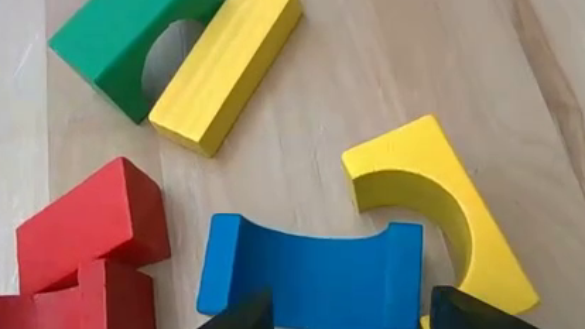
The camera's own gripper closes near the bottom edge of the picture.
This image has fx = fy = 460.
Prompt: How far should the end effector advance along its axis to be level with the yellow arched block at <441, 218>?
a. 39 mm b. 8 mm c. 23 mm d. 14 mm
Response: a.

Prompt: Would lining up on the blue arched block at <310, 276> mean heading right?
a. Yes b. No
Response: b.

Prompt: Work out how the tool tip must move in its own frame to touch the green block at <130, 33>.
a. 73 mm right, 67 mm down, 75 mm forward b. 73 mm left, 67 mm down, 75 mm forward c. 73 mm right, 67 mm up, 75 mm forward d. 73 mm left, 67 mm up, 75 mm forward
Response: d.

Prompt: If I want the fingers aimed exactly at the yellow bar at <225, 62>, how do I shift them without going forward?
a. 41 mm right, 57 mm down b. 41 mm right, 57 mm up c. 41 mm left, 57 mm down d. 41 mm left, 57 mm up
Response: d.

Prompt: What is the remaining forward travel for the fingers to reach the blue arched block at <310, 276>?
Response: 31 mm

